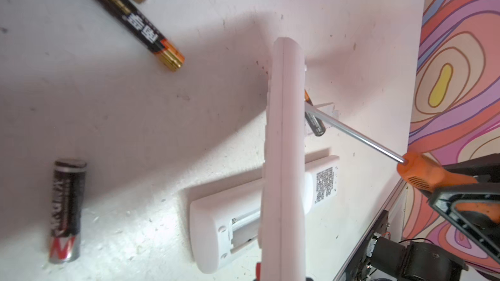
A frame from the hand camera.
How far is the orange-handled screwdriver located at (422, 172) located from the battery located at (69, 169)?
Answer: Approximately 202 mm
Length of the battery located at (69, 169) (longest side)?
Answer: Approximately 43 mm
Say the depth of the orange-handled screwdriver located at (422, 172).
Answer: Approximately 154 mm
